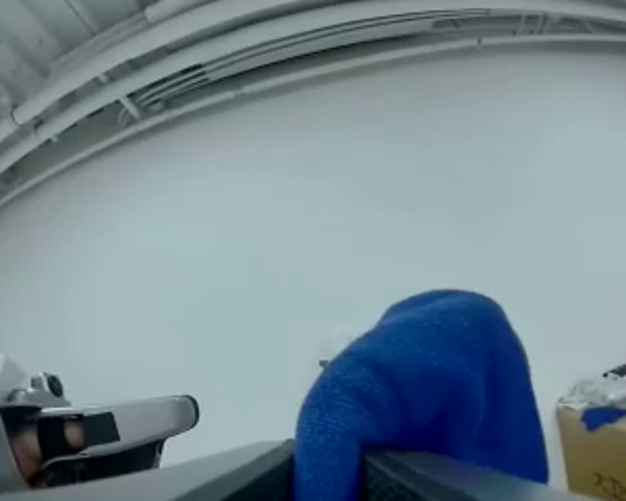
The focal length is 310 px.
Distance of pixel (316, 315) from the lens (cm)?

approx. 121.9 centimeters

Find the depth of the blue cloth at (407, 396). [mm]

approx. 95 millimeters

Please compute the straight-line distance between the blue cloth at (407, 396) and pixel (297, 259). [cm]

approx. 120.6 centimeters

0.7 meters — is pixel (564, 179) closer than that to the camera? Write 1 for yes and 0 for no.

0

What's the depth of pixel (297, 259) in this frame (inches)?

approx. 51.0 inches

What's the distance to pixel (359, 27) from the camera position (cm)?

approx. 142.7 centimeters

